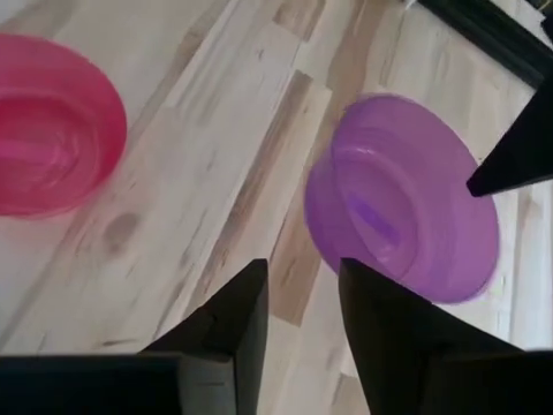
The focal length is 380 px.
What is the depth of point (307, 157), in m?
0.345
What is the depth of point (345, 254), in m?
0.195
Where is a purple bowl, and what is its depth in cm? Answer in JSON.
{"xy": [395, 217], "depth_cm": 23.4}
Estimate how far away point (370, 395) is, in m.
0.083
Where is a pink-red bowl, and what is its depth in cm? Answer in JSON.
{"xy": [10, 111], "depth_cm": 25.5}
